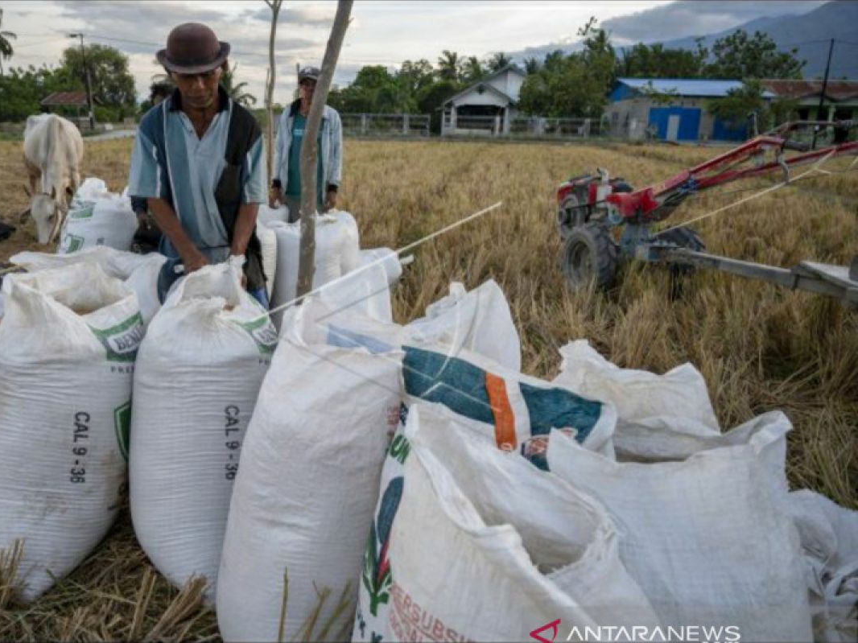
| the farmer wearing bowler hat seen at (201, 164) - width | 0.44 m. |
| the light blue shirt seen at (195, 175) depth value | 2.61 m. |
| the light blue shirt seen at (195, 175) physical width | 0.45 m. |
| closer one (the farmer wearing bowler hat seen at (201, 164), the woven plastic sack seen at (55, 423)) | The woven plastic sack. |
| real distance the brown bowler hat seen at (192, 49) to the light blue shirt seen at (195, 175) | 0.40 m. |
